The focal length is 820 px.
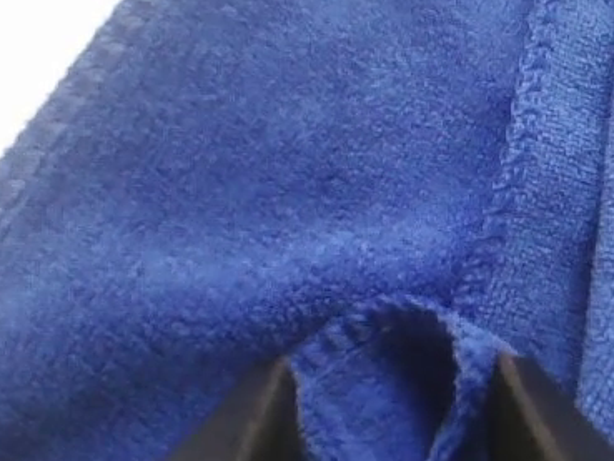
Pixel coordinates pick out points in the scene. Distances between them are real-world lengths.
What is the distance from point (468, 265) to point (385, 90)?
0.104ft

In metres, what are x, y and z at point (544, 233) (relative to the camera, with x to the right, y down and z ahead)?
(0.039, 0.001, 0.133)

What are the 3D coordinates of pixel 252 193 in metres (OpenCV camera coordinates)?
(-0.008, -0.006, 0.126)

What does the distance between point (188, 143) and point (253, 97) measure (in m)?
0.013

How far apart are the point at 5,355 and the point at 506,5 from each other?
0.097 meters

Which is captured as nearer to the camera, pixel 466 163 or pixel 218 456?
pixel 218 456

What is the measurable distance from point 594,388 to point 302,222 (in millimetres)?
52

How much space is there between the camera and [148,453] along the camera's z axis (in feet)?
0.388

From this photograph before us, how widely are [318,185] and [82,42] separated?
0.142ft

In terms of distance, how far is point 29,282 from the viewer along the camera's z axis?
11.5 centimetres

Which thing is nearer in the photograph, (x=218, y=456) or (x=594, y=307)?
(x=218, y=456)

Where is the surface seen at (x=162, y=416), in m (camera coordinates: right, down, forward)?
(-0.020, 0.026, 0.119)

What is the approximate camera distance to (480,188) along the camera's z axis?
13.4 cm

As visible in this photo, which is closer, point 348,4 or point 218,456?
point 218,456

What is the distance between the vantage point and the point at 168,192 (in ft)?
0.404

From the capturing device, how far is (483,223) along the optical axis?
132 millimetres

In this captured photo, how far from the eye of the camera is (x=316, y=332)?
123 millimetres

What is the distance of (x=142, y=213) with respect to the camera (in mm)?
122

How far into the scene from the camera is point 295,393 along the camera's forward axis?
119mm

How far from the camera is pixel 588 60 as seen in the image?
0.142m
